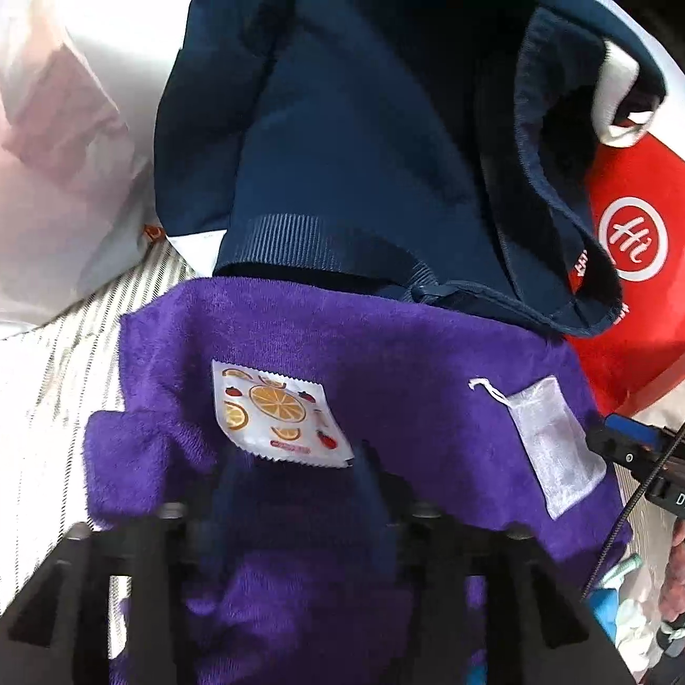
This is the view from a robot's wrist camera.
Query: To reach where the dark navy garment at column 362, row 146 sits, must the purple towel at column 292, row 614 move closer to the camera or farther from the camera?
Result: Farther
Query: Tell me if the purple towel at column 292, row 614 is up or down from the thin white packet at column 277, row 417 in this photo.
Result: Down
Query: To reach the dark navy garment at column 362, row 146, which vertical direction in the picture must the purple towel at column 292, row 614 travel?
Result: Up
